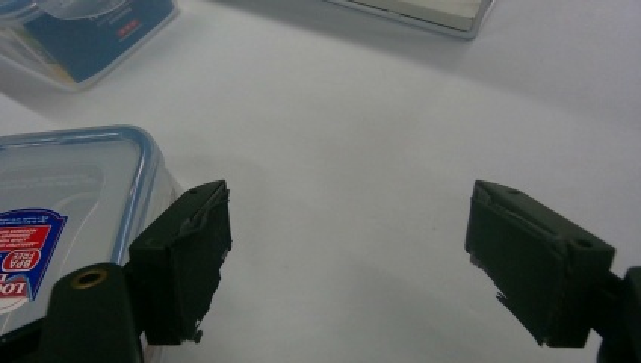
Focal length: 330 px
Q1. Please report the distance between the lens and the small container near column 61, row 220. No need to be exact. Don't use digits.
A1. Twelve centimetres.

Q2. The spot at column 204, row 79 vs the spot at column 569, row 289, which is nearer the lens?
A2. The spot at column 569, row 289.

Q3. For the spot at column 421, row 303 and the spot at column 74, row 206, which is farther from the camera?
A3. The spot at column 421, row 303.

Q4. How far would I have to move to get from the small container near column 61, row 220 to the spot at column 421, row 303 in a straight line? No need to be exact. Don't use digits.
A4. Fifteen centimetres.

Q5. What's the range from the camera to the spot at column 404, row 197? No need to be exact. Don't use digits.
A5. Seventeen centimetres.

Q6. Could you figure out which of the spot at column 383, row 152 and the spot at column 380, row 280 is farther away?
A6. The spot at column 383, row 152.

